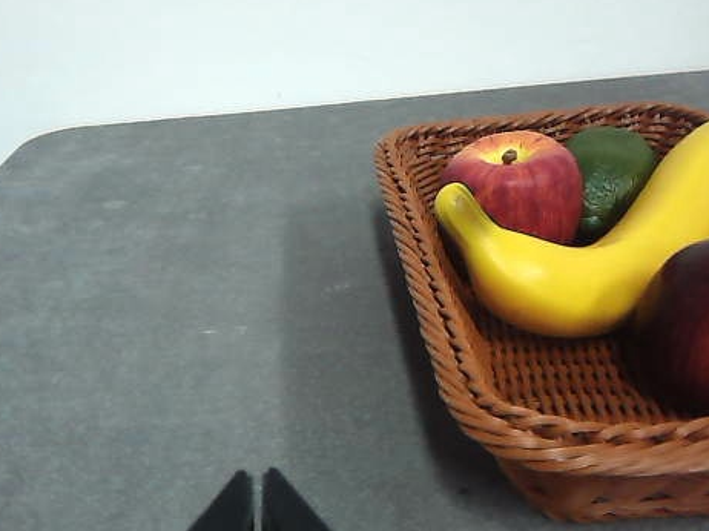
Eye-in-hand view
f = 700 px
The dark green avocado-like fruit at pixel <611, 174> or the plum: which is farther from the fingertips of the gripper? the dark green avocado-like fruit
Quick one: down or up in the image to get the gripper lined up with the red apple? up
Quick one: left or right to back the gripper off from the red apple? left
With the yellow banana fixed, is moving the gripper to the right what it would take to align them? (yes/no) yes
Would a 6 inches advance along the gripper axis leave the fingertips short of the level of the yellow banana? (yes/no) yes
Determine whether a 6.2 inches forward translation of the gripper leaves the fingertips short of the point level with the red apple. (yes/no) yes
